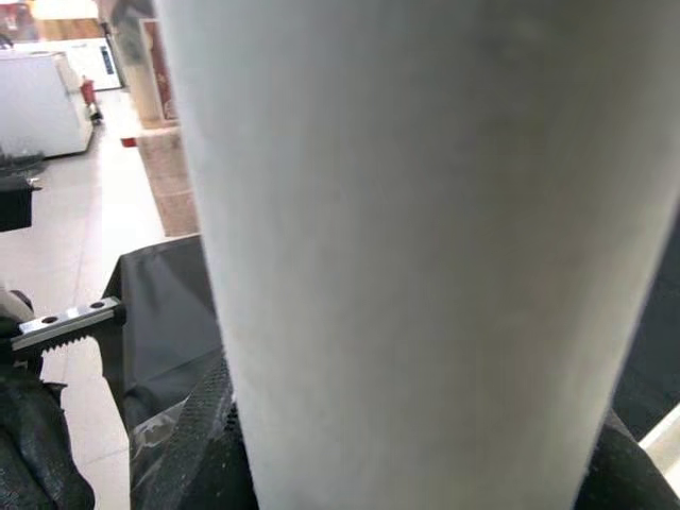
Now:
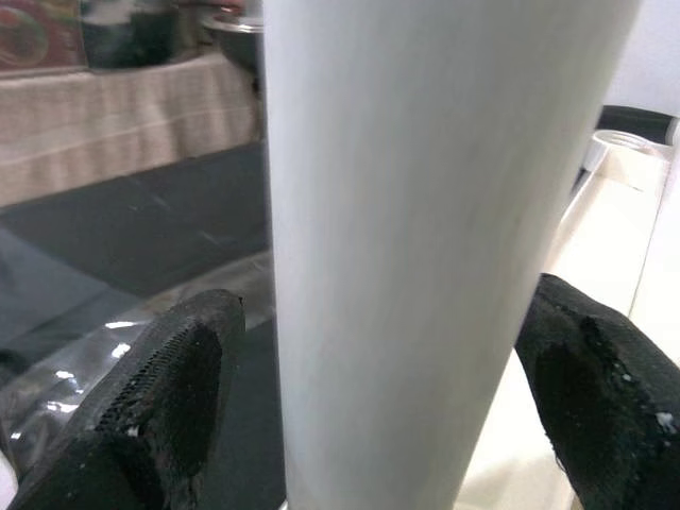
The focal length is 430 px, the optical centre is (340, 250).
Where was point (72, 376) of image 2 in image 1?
hidden
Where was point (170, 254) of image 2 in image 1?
hidden
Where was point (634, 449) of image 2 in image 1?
on the gripper
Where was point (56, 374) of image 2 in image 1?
hidden
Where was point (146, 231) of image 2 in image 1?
hidden
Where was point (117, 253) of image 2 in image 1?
hidden
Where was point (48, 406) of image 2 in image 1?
hidden
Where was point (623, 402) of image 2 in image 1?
on the gripper
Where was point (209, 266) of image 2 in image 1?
hidden
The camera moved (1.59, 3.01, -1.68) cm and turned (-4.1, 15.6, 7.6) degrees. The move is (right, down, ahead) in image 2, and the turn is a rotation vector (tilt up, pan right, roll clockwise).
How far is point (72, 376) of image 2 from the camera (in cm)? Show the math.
Match in image 1: hidden, so can't triangulate
Depth by eye ≈ 22.7 cm
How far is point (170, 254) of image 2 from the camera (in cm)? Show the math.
Match in image 1: hidden, so can't triangulate
Depth by eye ≈ 32.4 cm
